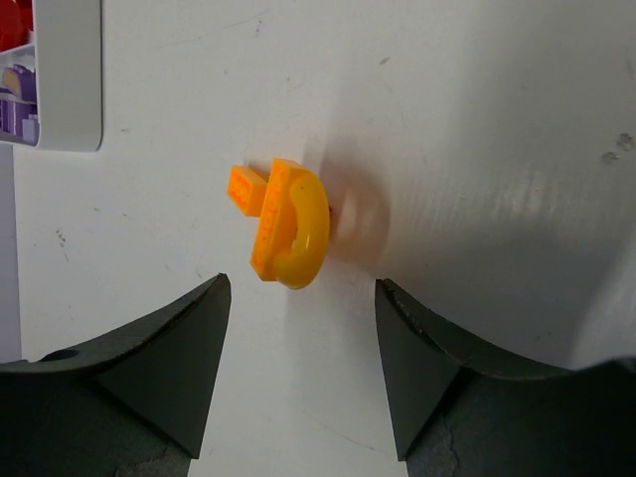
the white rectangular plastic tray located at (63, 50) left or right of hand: Left.
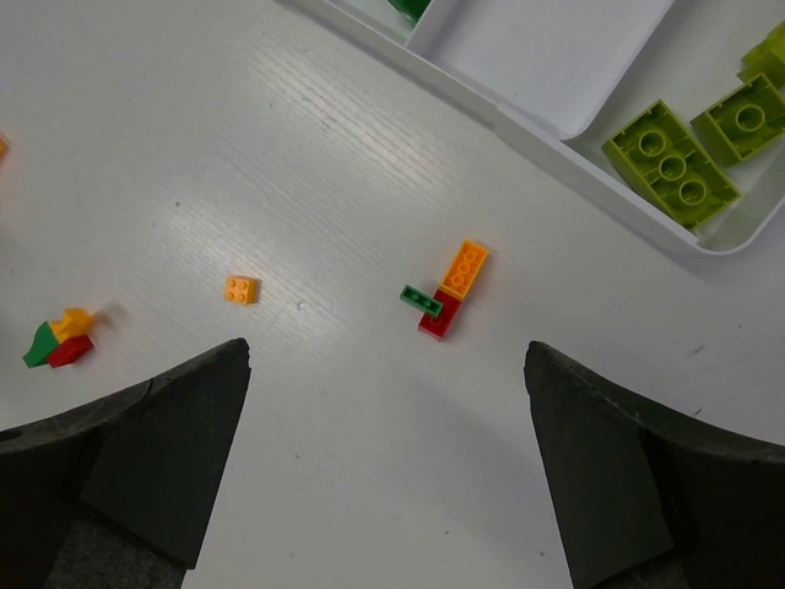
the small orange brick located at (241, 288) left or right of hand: Left.
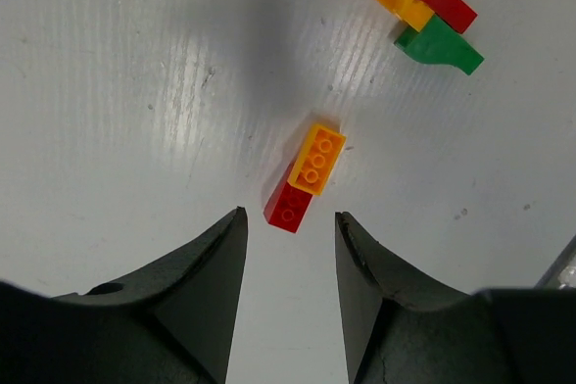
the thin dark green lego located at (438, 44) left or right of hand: Right.
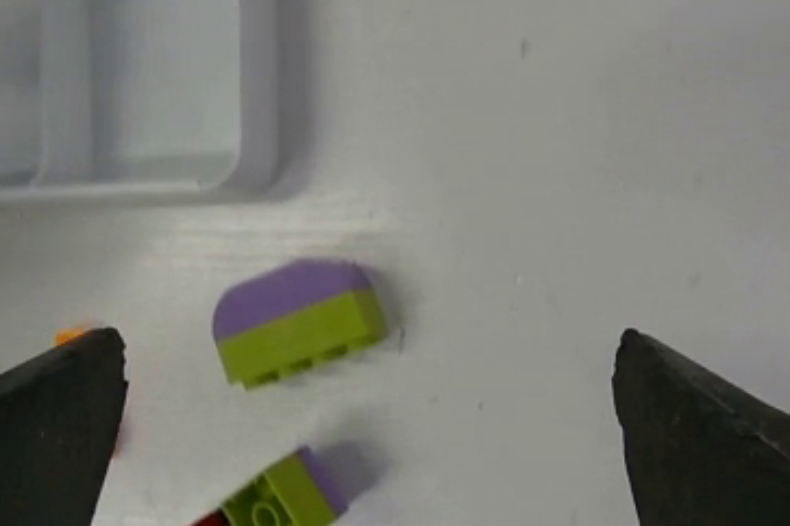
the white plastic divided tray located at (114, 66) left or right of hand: Left.
